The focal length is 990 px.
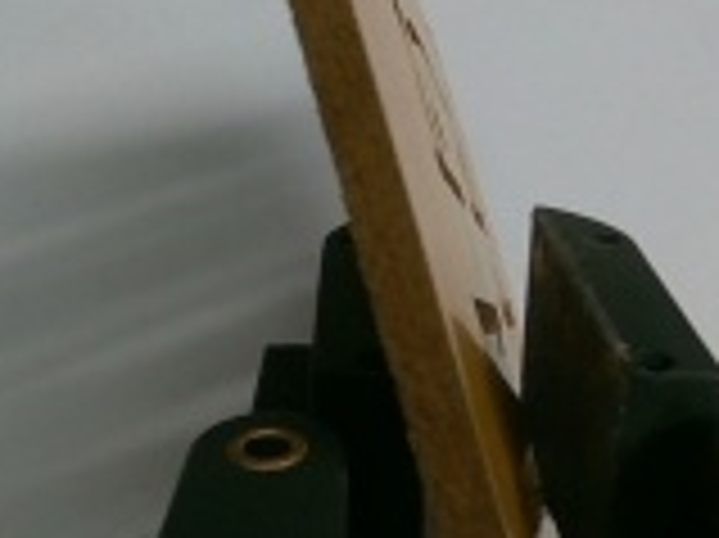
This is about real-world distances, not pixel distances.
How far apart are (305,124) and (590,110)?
8.1 cm

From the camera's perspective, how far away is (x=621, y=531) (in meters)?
0.077

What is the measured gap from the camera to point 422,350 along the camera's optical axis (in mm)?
71

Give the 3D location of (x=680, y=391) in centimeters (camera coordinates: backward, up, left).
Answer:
(-7.6, -0.9, -2.5)

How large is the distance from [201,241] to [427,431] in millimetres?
143

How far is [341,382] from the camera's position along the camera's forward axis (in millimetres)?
80

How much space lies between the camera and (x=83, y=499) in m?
0.176

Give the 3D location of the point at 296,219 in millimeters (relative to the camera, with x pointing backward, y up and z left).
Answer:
(-217, 11, 14)

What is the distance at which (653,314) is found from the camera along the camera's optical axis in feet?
0.279

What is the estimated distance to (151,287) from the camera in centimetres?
19.9

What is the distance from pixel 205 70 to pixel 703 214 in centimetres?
13.3

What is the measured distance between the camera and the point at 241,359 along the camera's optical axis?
0.198m

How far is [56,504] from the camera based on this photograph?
0.573 feet

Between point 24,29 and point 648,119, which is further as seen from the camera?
point 648,119

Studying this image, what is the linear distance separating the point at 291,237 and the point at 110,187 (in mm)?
39

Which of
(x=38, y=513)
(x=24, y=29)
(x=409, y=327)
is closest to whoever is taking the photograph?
(x=409, y=327)

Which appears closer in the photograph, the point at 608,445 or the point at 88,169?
the point at 608,445

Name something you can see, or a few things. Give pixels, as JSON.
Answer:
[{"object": "trivet", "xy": [400, 169]}]
